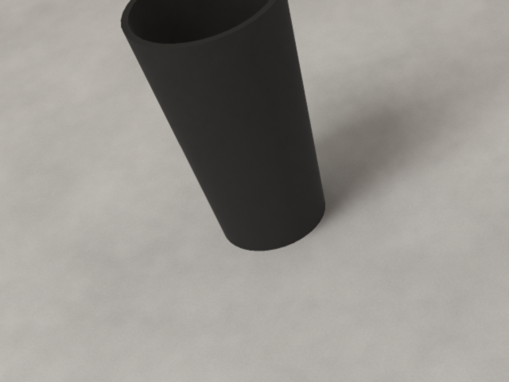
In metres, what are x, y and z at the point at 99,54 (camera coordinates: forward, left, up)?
(0.750, 0.085, 0.075)

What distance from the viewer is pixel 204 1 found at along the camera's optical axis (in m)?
0.56

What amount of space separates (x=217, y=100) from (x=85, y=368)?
123 mm

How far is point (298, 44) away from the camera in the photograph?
27.69 inches

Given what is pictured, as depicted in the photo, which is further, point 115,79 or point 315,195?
point 115,79

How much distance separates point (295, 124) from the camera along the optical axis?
21.63 inches

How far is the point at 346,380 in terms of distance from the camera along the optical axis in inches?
20.04

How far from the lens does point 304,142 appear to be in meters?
0.56

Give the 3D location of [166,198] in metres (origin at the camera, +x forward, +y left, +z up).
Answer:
(0.629, 0.040, -0.003)

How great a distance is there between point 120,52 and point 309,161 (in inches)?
8.40

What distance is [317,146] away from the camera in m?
0.63

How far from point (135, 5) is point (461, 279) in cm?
16.9

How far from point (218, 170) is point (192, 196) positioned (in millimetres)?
75

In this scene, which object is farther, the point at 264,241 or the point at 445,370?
the point at 264,241

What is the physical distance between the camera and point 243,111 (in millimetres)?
530

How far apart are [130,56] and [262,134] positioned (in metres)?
0.22

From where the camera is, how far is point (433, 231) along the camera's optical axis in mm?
561

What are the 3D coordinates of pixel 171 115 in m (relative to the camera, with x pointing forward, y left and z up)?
(0.543, 0.033, 0.030)

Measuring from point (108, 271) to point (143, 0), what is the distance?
0.404 ft

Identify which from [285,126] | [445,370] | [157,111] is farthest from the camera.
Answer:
[157,111]

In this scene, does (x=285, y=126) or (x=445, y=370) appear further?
(x=285, y=126)

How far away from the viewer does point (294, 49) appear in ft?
1.77

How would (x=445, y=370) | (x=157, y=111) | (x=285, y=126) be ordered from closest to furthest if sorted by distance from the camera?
(x=445, y=370) < (x=285, y=126) < (x=157, y=111)
